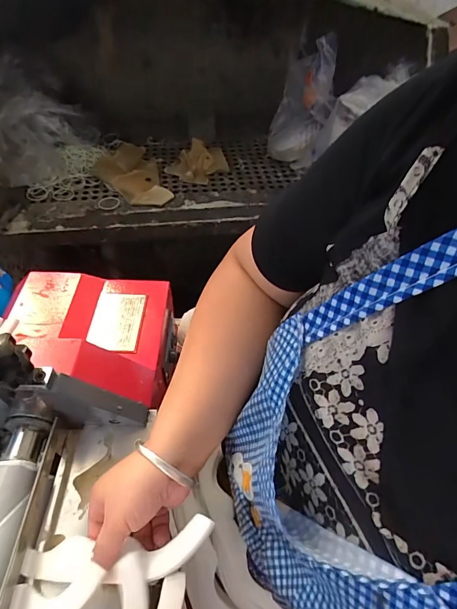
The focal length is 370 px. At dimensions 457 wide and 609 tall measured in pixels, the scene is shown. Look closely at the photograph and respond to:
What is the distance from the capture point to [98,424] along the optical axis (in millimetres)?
415

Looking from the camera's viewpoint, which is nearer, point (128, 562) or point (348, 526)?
point (348, 526)

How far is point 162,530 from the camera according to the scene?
0.338 meters

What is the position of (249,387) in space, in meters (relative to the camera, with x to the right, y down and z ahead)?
(0.020, 0.080, 0.357)

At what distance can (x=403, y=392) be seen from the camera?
0.206 m

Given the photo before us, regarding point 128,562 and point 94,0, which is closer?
point 128,562

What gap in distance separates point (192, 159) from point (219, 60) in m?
0.313

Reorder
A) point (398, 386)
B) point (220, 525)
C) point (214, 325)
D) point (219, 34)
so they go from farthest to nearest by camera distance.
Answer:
1. point (219, 34)
2. point (220, 525)
3. point (214, 325)
4. point (398, 386)

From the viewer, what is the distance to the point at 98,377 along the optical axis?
40.9 centimetres

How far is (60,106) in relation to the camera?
862mm

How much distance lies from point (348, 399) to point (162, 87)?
1148 millimetres

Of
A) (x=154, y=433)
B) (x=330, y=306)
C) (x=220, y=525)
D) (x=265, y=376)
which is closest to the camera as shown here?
(x=330, y=306)

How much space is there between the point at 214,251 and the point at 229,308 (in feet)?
3.702

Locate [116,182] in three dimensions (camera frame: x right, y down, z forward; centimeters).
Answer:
(-26.5, -28.9, 87.7)

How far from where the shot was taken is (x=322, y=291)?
25.9 centimetres

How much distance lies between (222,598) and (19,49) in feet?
3.725

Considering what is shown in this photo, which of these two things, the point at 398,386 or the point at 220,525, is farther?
the point at 220,525

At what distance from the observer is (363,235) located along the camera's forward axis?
0.224 metres

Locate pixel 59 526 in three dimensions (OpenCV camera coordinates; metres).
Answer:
(-0.162, 0.213, 0.355)

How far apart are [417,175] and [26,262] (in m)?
1.401

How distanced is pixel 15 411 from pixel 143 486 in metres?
0.170

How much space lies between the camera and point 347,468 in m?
0.217

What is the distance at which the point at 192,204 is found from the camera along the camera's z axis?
2.778 ft
